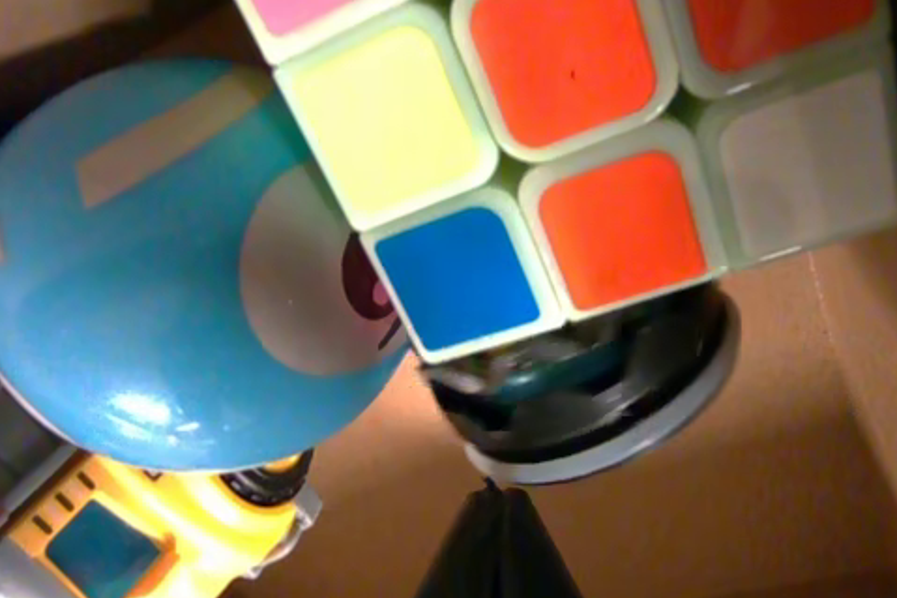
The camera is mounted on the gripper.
Your fingertips get to the blue ball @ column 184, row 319 if you move the hand 3.4 cm to the left, 4.1 cm up and 1.2 cm back.
Your fingertips get to the cube @ column 379, row 94 if you move the hand 1.2 cm to the left, 6.4 cm up and 0.6 cm back.
